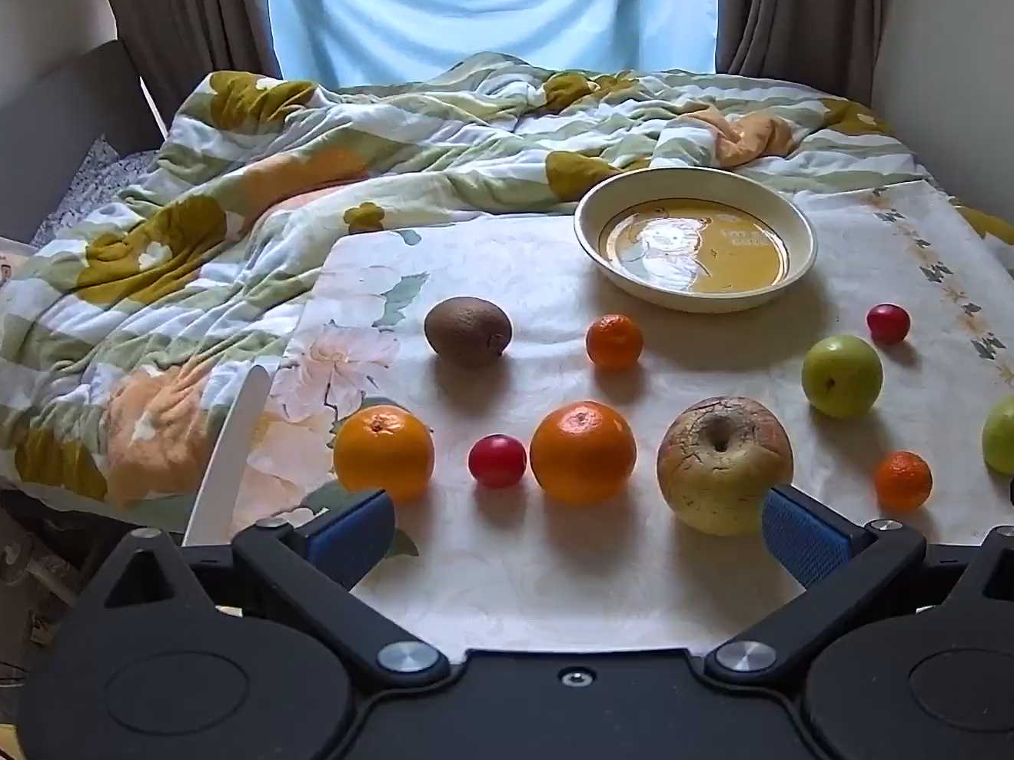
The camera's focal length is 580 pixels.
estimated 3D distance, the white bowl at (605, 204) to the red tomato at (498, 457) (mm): 272
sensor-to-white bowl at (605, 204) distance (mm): 493
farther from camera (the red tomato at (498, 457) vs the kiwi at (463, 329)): kiwi
